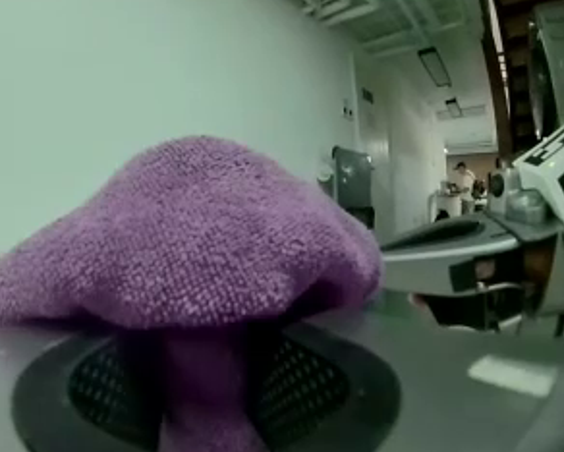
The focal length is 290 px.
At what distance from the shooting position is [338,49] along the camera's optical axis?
237.3 centimetres

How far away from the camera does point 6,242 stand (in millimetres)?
713

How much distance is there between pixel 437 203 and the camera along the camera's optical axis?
5.058 m

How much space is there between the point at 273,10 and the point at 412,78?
2.900 meters

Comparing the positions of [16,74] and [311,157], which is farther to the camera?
[311,157]

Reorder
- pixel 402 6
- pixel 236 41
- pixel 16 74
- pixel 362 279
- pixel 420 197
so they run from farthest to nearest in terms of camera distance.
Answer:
pixel 420 197
pixel 402 6
pixel 236 41
pixel 16 74
pixel 362 279

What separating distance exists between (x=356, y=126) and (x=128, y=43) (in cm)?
213.8

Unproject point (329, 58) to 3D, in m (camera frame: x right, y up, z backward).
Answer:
(0.461, 1.338, -2.228)

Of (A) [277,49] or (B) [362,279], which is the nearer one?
(B) [362,279]

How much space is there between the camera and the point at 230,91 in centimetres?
142.2

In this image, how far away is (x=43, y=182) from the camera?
781mm

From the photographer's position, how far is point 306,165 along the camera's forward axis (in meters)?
2.025

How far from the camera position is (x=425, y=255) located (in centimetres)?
20.9

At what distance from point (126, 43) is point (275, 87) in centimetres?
99.8

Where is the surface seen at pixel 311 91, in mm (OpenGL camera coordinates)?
(258, 958, -2044)

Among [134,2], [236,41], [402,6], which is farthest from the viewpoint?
[402,6]

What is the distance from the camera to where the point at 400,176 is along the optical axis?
3.712 meters

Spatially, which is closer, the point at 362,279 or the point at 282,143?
the point at 362,279

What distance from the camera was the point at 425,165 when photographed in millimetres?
4795

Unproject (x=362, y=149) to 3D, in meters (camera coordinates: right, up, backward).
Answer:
(0.760, 0.672, -2.735)

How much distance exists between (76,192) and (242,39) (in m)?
1.249

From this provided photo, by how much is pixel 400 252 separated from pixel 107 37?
124.3 cm

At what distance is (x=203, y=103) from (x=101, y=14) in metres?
0.636
